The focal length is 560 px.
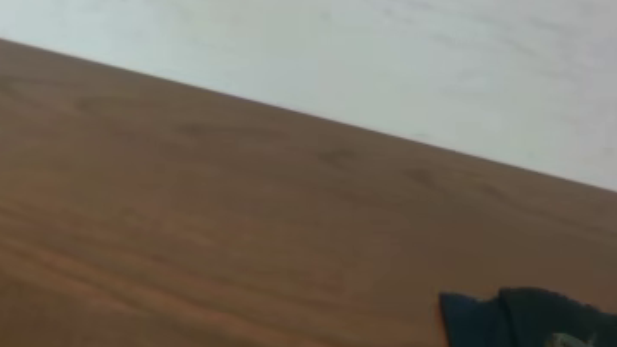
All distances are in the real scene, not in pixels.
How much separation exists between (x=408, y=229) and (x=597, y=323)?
147 millimetres

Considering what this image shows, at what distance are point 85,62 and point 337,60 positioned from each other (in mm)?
277

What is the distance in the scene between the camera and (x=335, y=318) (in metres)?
0.353

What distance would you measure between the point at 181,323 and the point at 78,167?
0.589ft

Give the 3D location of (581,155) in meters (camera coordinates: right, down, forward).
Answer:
(0.284, -0.019, 0.609)

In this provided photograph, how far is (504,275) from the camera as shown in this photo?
440 mm

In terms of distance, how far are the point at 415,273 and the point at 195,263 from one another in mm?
160

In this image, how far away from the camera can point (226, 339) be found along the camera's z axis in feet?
1.036

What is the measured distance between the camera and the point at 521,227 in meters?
0.510

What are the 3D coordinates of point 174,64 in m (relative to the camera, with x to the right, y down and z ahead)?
(-0.148, -0.120, 0.603)

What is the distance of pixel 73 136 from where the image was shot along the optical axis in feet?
1.516

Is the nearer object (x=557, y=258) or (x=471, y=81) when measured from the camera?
(x=557, y=258)

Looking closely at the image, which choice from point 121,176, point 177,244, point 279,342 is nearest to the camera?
point 279,342

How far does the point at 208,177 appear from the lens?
0.457 m

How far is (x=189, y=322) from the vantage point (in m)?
0.319

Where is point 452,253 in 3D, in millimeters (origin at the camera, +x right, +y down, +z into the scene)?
(112, 63, 450)

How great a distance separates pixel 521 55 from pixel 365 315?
1.107ft

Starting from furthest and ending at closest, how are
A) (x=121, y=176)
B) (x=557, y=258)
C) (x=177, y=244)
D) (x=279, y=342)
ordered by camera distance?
(x=557, y=258), (x=121, y=176), (x=177, y=244), (x=279, y=342)

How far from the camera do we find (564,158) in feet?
2.011

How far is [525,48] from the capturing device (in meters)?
0.564

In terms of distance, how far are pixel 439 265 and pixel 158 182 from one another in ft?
0.738

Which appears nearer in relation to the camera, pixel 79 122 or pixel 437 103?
pixel 79 122

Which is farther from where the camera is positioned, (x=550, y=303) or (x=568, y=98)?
(x=568, y=98)
